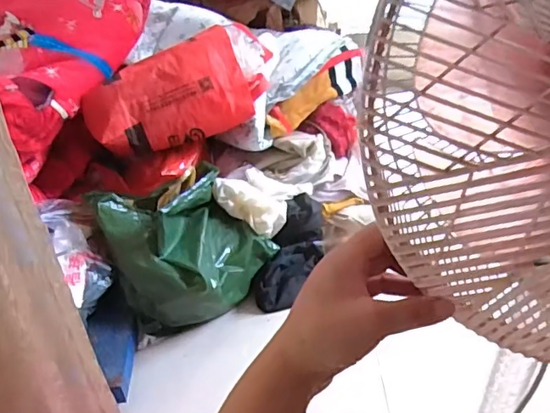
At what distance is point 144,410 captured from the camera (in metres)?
1.117

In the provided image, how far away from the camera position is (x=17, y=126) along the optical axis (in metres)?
1.017

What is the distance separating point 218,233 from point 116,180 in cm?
31.1

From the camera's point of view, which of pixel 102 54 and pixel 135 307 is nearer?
pixel 135 307

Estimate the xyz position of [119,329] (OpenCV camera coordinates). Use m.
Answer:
(-0.326, 0.257, 1.064)

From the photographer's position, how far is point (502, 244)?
0.321 metres

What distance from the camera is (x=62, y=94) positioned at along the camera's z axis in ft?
3.665

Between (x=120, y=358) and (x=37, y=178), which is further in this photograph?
(x=37, y=178)

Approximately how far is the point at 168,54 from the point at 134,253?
1.608 feet

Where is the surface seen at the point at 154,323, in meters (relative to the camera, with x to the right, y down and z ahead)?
(-0.263, 0.254, 1.109)

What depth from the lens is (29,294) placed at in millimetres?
575

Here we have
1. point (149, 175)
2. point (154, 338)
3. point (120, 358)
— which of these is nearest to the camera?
point (120, 358)

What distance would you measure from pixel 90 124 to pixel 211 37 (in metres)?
0.356

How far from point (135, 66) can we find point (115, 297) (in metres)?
0.531

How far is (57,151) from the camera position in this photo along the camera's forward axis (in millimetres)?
1228

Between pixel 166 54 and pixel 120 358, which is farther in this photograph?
pixel 166 54

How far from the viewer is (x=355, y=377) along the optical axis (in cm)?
105.6

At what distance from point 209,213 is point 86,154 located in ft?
1.197

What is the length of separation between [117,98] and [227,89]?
0.838ft

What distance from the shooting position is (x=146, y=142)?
1230 mm

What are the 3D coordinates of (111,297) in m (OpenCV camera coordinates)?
(-0.346, 0.191, 1.074)

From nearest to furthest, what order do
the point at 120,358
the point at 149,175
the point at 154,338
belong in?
the point at 120,358, the point at 154,338, the point at 149,175

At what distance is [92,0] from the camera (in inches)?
50.36
